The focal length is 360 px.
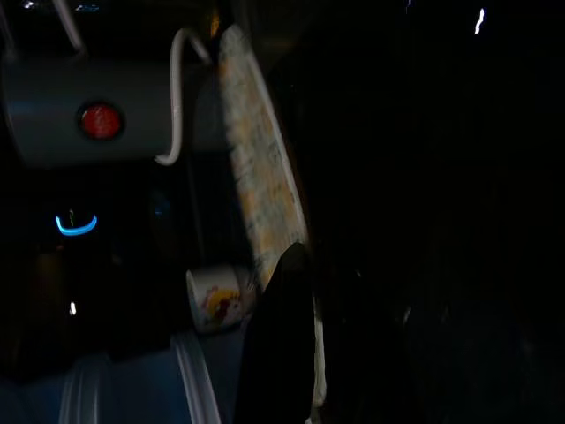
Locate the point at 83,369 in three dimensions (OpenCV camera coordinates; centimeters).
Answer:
(-19.1, 15.4, 34.0)

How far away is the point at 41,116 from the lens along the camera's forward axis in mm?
344

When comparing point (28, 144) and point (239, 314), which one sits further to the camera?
point (239, 314)

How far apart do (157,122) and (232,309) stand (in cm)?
23.9

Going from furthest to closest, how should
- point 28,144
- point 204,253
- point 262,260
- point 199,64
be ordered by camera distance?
point 204,253, point 199,64, point 28,144, point 262,260

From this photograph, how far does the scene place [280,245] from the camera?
0.187m

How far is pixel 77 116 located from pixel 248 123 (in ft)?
0.802

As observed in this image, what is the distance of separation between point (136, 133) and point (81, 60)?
0.090 m

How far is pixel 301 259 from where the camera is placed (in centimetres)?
8.9

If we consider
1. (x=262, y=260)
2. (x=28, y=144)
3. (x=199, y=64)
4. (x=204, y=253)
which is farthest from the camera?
(x=204, y=253)

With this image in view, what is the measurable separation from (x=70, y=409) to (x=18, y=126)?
0.261 meters

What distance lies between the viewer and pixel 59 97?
34.8cm

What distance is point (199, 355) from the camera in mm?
356

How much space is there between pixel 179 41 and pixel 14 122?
184mm

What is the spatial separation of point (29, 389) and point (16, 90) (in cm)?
32.4

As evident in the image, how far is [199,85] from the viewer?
0.408m

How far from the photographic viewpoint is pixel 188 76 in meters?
0.401

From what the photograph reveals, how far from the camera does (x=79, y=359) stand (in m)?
0.360

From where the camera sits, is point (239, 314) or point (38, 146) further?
point (239, 314)

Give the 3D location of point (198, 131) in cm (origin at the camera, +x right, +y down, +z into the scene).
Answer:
(-9.9, -9.1, 41.5)

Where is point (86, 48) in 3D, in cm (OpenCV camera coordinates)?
(-22.9, -18.7, 41.4)

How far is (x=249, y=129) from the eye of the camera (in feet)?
0.668

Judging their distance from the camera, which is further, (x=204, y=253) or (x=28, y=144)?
(x=204, y=253)
